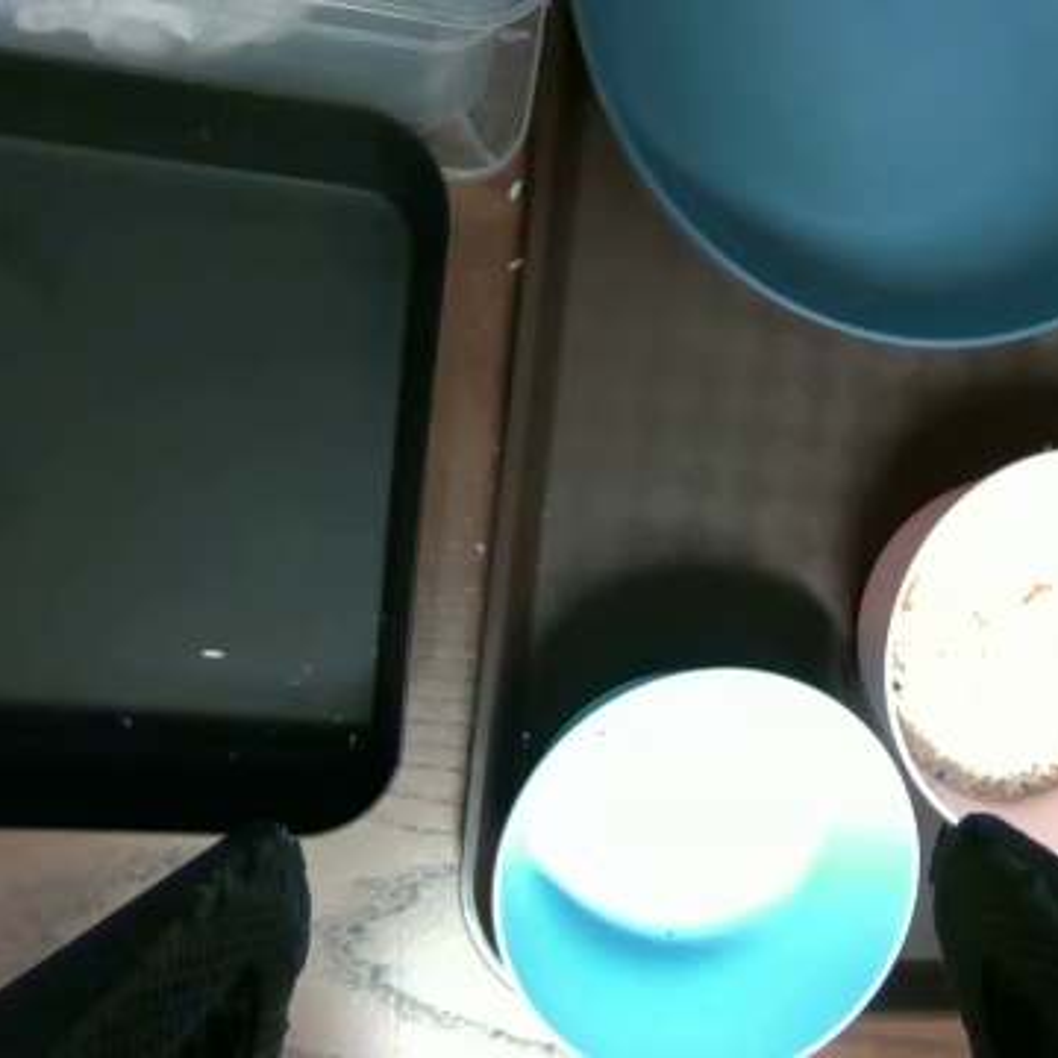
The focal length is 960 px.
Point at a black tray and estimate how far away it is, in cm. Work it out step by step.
Location: (16, 442)
Opposite edges: (40, 828), (58, 64)
Apparent size = √((58 - 40)² + (828 - 64)²) = 764 px
Actual size ≈ 19.5 cm
Depth = focal length · actual size / apparent size = 960 · 19.5 / 764 = 24.5 cm
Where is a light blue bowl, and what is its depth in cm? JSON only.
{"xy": [700, 865], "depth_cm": 30.6}
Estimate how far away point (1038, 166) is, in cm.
30.4
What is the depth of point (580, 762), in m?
0.295
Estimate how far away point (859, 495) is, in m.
0.308
